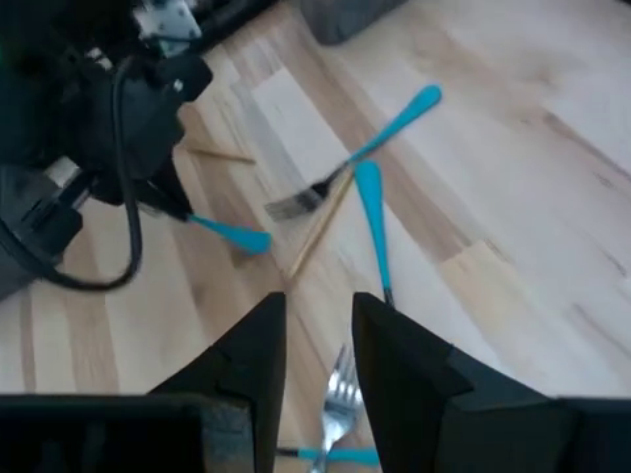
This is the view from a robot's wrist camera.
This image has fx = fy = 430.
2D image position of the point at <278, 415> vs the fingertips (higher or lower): lower
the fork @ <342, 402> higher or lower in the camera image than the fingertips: lower
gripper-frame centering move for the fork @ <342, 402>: 29 millimetres to the right, 140 millimetres down
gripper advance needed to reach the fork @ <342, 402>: 126 millimetres
